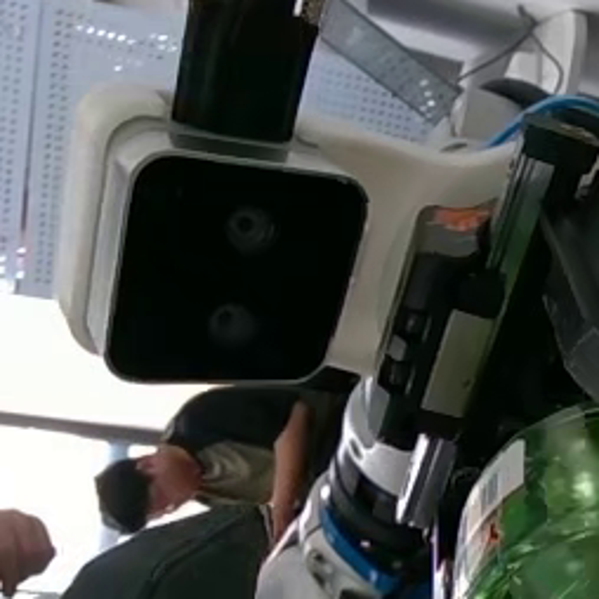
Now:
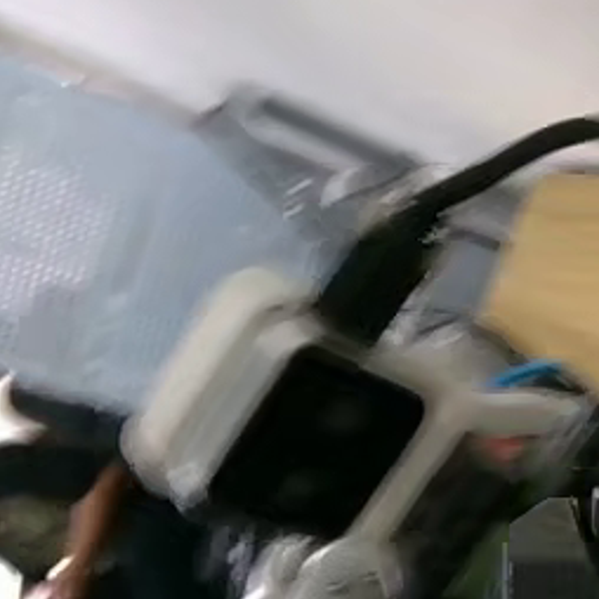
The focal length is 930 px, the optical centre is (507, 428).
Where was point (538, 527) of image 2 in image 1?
on the gripper
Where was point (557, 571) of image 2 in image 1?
on the gripper
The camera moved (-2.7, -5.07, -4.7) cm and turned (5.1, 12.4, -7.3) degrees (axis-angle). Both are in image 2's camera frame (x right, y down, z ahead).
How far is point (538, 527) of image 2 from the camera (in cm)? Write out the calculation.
Match in image 1: it moves with the camera, so can't triangulate
Depth ≈ 8.9 cm
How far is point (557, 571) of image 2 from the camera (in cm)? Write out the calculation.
Match in image 1: it moves with the camera, so can't triangulate
Depth ≈ 7.7 cm
